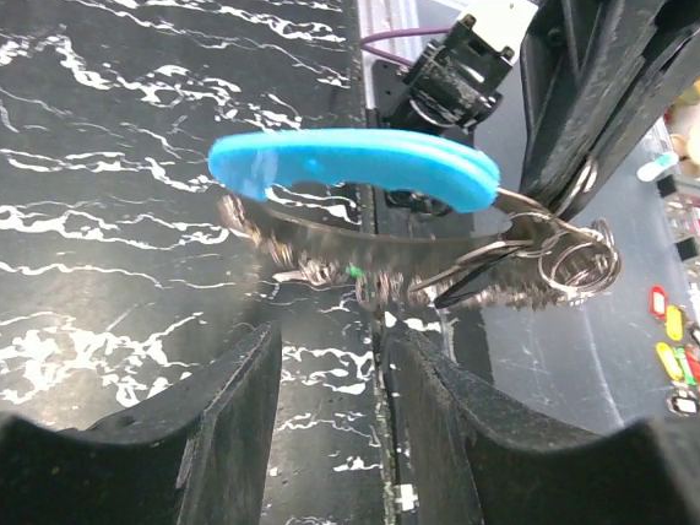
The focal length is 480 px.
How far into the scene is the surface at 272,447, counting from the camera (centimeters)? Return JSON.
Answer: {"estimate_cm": 38.0}
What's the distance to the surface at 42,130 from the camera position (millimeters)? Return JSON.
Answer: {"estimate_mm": 398}
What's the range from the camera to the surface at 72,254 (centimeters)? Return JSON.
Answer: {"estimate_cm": 37.2}
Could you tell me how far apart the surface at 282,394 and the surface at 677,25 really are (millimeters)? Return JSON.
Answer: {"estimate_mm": 350}
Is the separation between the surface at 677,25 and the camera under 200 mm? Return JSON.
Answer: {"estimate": true}
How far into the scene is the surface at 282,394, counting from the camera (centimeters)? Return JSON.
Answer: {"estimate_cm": 39.9}
